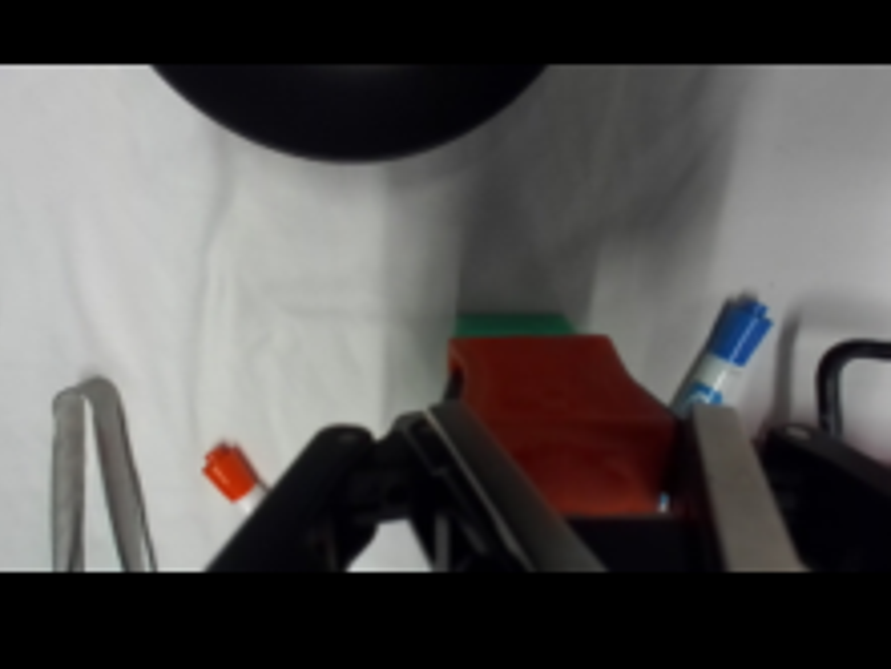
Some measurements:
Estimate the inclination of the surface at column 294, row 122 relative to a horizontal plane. 59°
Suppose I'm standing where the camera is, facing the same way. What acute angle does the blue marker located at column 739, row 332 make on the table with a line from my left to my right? 61°
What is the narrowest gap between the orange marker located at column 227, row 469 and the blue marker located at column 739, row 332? 22.4 centimeters
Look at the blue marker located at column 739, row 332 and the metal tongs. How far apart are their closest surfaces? 29.4 centimeters
